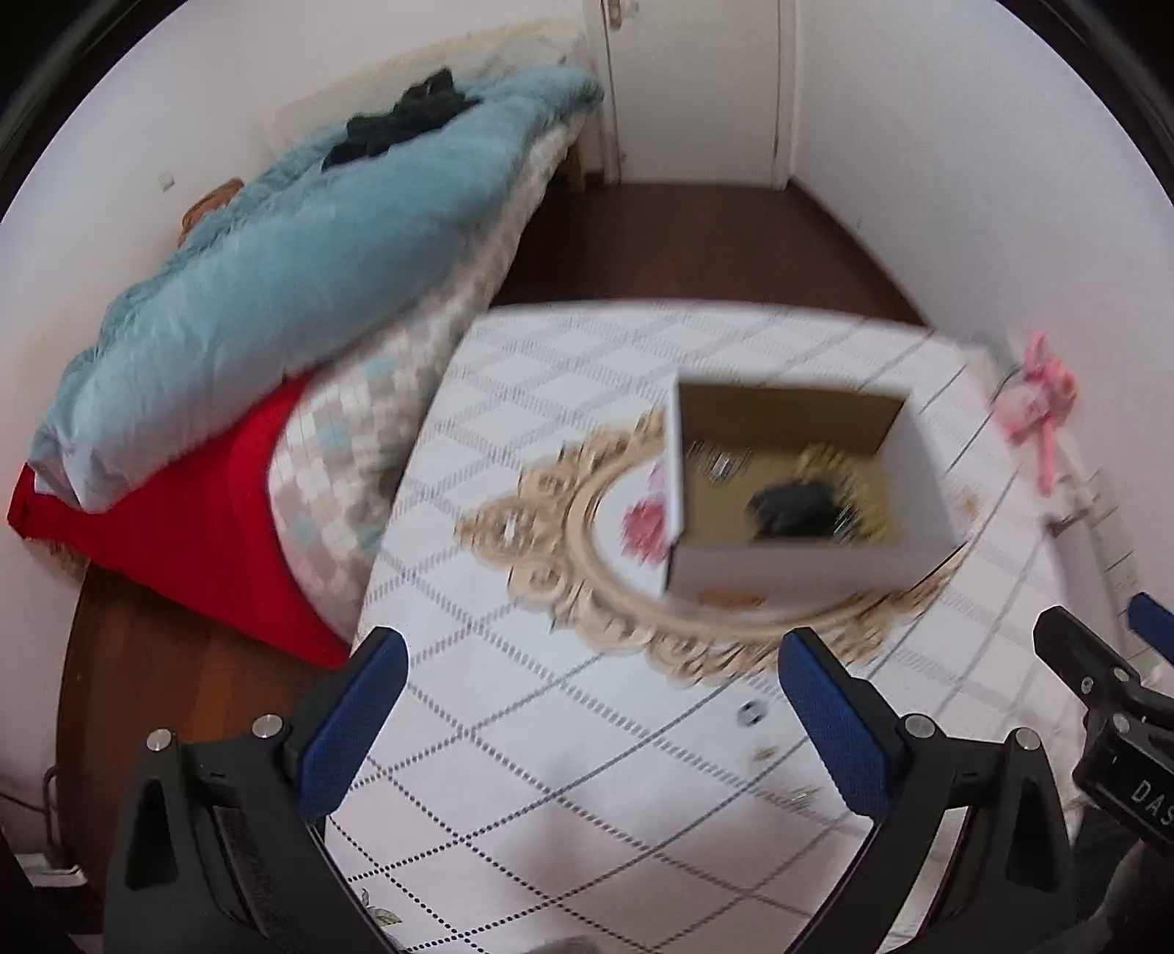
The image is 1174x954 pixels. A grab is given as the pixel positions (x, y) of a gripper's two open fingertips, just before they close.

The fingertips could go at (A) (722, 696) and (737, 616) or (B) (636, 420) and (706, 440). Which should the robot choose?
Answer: B

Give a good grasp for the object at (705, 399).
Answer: [[787, 535], [828, 610]]

